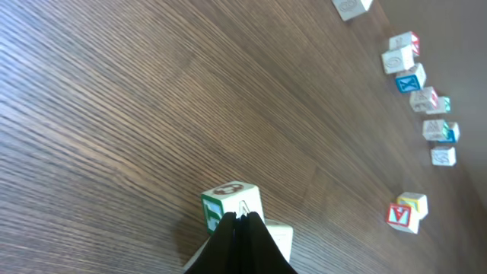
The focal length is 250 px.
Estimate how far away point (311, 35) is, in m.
0.26
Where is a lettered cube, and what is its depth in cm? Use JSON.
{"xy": [412, 77], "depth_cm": 36.6}
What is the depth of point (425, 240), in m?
0.44
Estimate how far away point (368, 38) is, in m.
0.34
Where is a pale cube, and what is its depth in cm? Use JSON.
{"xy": [398, 59], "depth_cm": 34.2}
